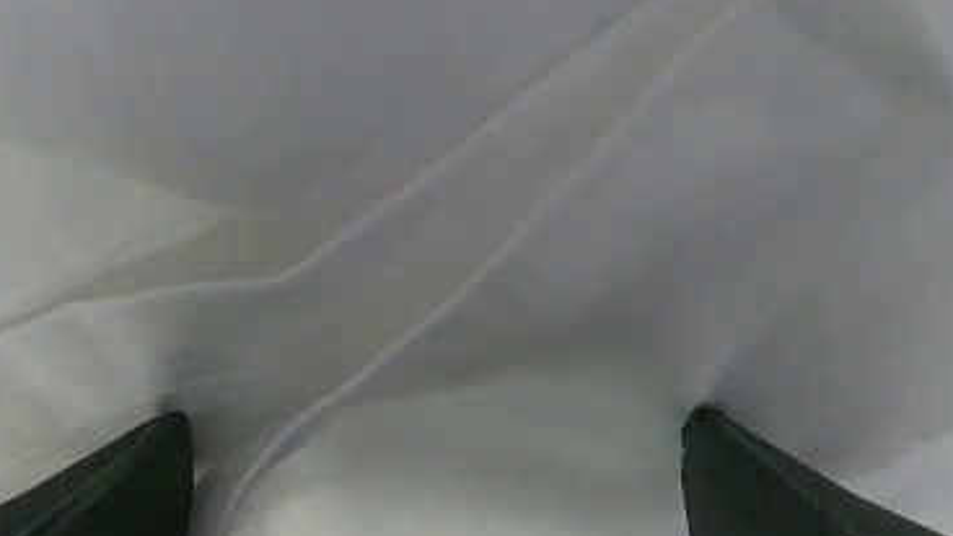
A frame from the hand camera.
[request] does the gripper's pointing line pass within 40 mm of the shirt at [451, 330]
[reply] Yes
[request] Compute the distance along the gripper's forward axis from the finger tips to the shirt at [451, 330]. (Unit: mm) Tell me briefly.
[reply] 6 mm.
